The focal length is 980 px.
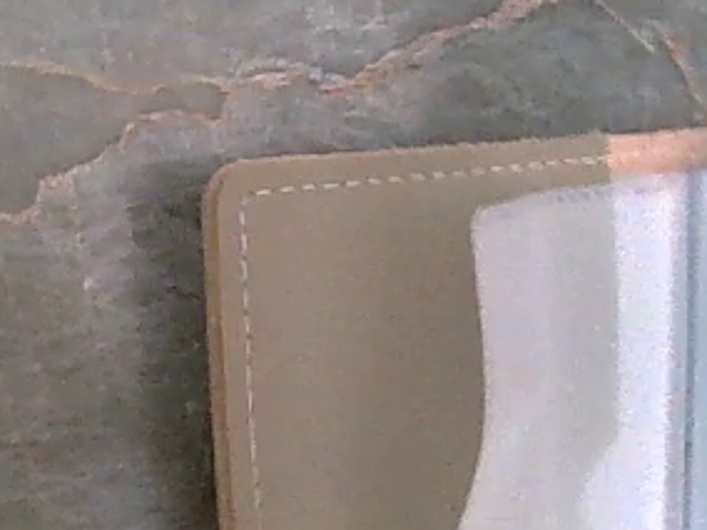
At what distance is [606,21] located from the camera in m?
0.147

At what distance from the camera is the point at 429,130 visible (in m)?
0.135

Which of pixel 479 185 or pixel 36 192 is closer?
pixel 36 192

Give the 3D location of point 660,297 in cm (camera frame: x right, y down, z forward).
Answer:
(4.6, 0.5, 15.4)

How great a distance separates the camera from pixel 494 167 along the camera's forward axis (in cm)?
13.8

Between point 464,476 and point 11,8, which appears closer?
point 11,8

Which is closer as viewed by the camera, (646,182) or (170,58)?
(170,58)

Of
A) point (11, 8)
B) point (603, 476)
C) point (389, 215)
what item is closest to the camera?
point (11, 8)

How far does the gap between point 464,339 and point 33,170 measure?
6.2 centimetres

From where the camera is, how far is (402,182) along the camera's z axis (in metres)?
0.130

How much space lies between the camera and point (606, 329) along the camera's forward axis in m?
0.150

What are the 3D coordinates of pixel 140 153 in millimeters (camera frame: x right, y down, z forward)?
(-25, -13, 116)

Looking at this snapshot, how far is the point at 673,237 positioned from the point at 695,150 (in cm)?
1.5

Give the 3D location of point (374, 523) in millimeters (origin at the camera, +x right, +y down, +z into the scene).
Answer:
(3, 35, 132)

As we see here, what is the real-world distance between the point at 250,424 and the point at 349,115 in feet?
0.135

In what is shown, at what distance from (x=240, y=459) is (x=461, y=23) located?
0.064 meters

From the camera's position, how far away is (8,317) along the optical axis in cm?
11.0

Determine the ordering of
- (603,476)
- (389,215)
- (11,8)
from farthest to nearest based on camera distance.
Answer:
(603,476)
(389,215)
(11,8)

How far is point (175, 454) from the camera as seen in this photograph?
0.122m

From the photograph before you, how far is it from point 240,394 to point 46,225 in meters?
0.031

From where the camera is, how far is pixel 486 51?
0.451 ft

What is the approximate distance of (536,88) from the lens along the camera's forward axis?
14.2 cm

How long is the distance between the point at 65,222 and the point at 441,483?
0.063m
